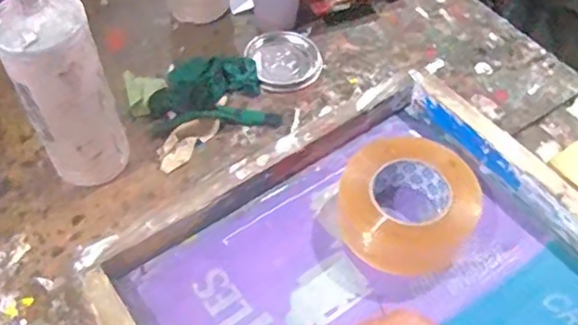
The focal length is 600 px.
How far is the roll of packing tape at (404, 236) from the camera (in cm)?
60.8
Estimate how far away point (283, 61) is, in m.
0.776
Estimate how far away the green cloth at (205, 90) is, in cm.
74.7
